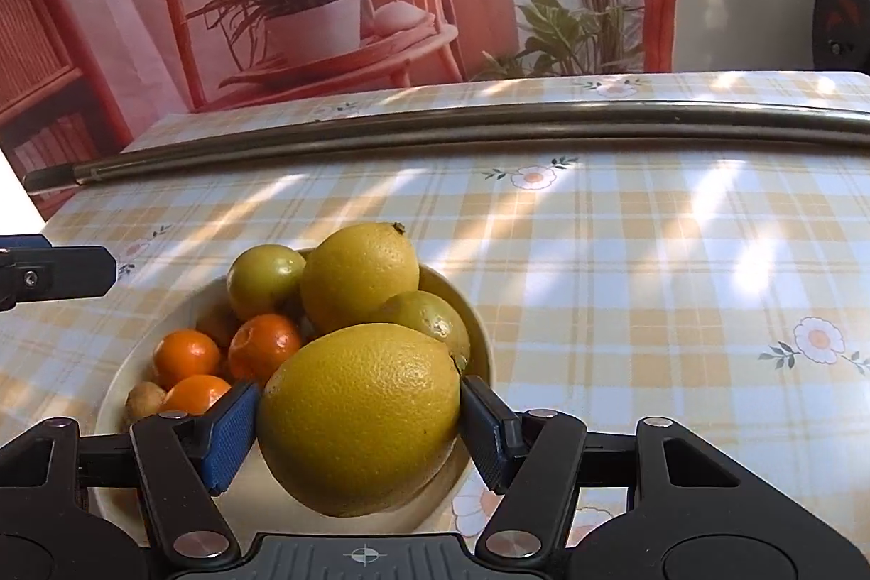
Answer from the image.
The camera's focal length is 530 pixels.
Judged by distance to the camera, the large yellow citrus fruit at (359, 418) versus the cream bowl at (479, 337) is closer.
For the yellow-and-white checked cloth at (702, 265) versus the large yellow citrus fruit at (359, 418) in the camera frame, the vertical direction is up.
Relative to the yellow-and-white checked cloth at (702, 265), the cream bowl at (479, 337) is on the left in the image.
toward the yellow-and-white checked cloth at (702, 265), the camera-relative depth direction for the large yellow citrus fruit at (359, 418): farther
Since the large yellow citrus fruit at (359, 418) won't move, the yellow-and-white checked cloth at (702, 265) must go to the left in the image to meet it.
